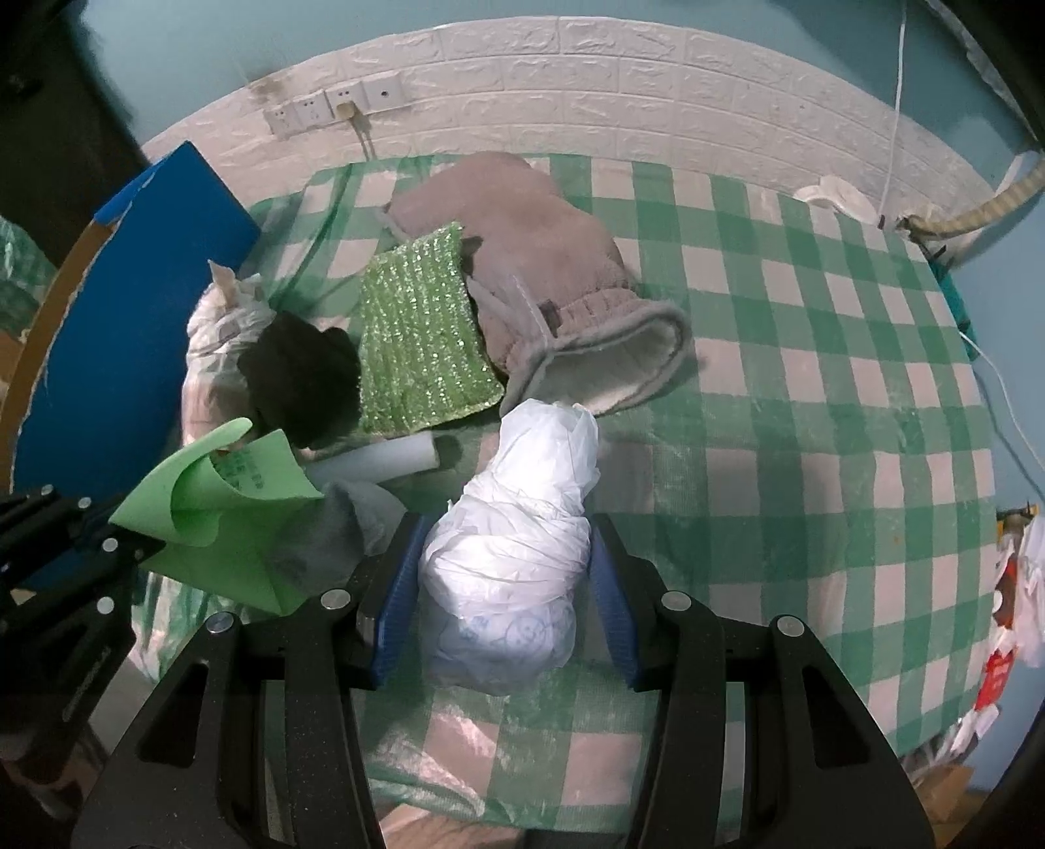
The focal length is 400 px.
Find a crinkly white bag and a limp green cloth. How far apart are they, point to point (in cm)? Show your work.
Crinkly white bag: at (502, 564), depth ≈ 9.6 cm
Limp green cloth: at (422, 358), depth ≈ 19.1 cm
Offset across the image ≈ 7.7 cm
Depth offset = 19.1 − 9.6 = 9.5 cm
Distance = √(offset across the image² + depth offset²) = √(7.7² + 9.5²) = 12.2 cm
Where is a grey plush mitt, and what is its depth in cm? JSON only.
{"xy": [563, 322], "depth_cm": 15.6}
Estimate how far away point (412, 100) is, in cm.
55.8
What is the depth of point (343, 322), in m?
0.230
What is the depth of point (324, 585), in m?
0.135
